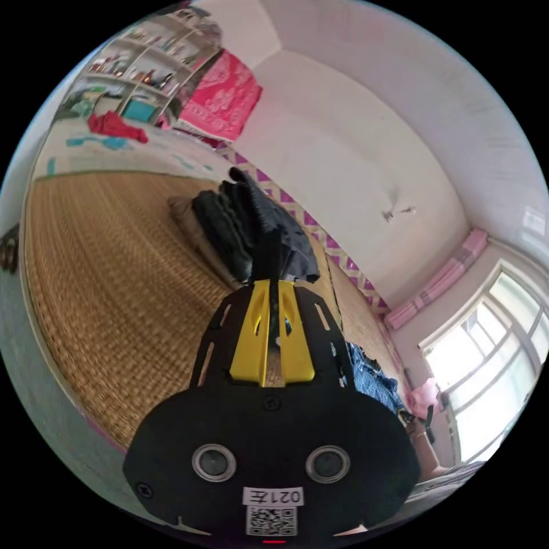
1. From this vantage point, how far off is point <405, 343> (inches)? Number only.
80.7
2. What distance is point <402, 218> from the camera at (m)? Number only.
2.001
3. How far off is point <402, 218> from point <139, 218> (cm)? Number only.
303.5
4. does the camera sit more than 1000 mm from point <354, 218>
Yes
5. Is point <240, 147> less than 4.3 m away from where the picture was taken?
Yes
